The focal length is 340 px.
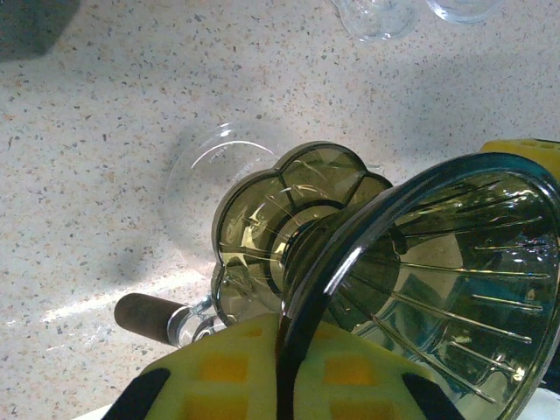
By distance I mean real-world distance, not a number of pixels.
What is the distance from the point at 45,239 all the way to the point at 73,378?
0.327 feet

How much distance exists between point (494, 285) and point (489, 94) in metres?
0.297

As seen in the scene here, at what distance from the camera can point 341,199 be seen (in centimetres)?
14.4

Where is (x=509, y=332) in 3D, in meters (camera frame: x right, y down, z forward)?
(0.085, 0.045, 0.124)

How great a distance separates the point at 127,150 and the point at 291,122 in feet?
0.391

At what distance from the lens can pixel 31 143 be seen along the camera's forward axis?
19.5cm

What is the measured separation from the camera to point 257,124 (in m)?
0.251

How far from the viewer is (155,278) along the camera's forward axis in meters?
0.241

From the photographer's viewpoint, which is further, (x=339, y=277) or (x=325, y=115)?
(x=325, y=115)

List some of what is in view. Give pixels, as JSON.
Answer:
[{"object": "dark green glass dripper", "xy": [420, 280]}]

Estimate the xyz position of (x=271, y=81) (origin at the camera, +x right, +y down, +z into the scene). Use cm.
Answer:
(-0.6, -9.3, 24.8)

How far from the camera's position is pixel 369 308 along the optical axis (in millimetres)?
144

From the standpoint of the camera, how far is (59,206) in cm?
20.7

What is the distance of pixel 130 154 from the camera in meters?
0.218

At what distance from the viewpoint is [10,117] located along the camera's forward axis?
189mm

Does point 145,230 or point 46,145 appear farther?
point 145,230

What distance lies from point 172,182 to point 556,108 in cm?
44.8

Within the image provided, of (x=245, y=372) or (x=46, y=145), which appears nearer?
(x=245, y=372)
